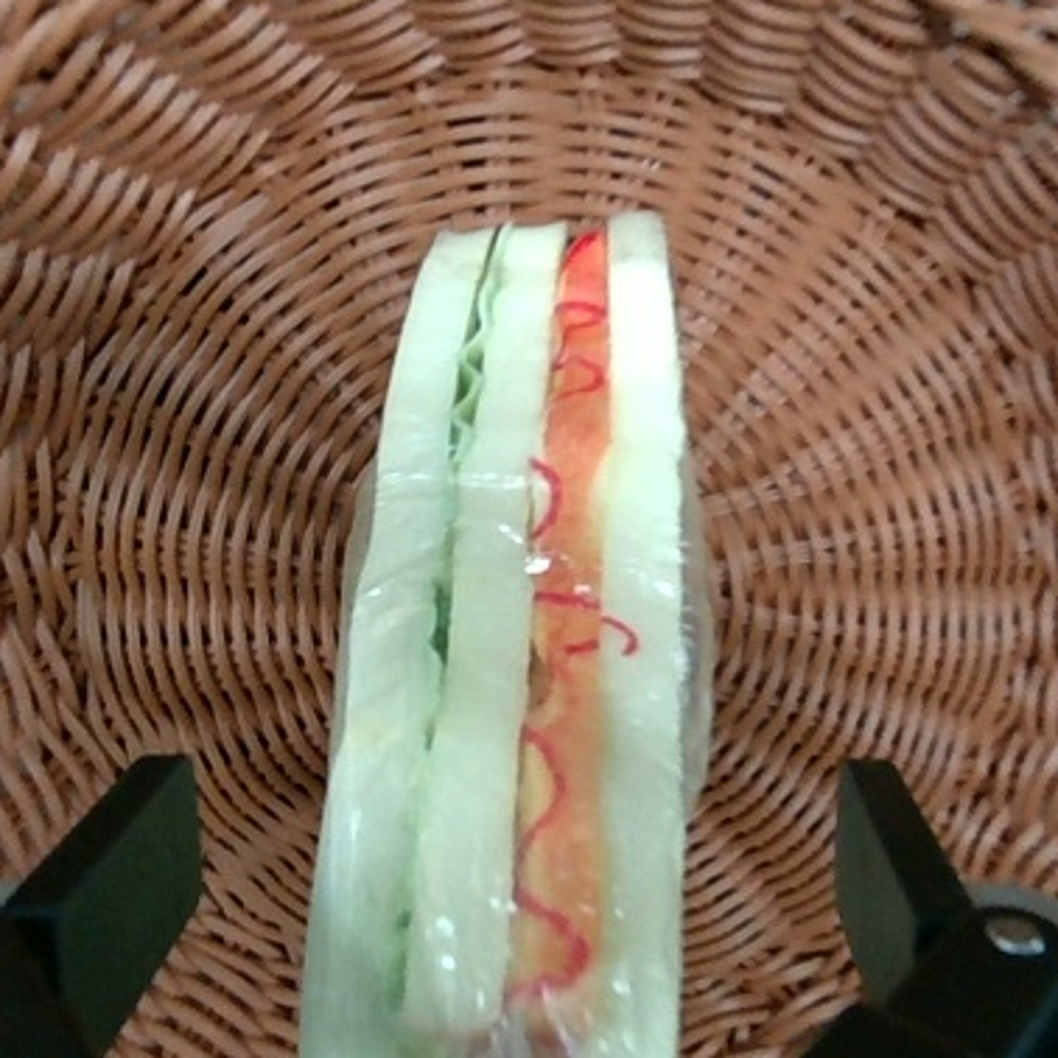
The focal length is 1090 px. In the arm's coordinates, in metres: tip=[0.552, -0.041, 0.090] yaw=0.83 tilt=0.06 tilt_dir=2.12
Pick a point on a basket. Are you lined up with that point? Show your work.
Basket: pixel (1011, 435)
Where the gripper would land: (526, 776)
Gap right in the image ~ 0.103 m
Gap up in the image ~ 0.041 m
Image right, in the arm's axes = (cos(yaw), sin(yaw)) = (cos(0.83), sin(0.83)) = (0.675, 0.738)
Image up, in the arm's axes = (-sin(yaw), cos(yaw)) = (-0.738, 0.675)
Move = gap right * image right + gap up * image up = 0.103 * (0.675, 0.738) + 0.041 * (-0.738, 0.675) = (0.039, 0.104) m
Goal = tip + move = (0.552, -0.041) + (0.039, 0.104) = (0.591, 0.063) m
Distance to move = sqrt(0.039**2 + 0.104**2) = 0.111 m
Lined up (within 0.02 m)? 0.111 >= 0.02, so no
